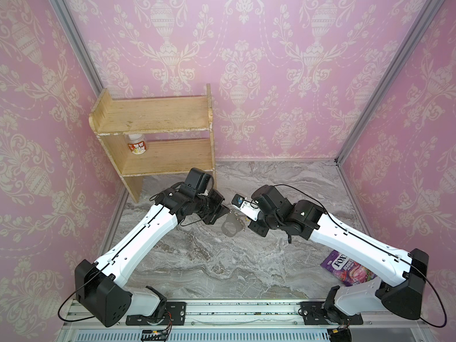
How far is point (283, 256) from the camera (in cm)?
87.6
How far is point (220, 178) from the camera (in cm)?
115.1
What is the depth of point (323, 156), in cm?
127.0
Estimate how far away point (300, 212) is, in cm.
50.2
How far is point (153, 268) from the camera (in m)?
0.853
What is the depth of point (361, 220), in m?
1.028
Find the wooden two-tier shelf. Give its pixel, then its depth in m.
(161, 136), 1.157 m
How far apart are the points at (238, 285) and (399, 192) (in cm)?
72.1
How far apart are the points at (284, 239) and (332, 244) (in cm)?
46.4
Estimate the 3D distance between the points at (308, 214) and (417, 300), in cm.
23.7
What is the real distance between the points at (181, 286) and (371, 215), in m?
0.908
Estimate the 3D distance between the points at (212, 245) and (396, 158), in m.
0.833
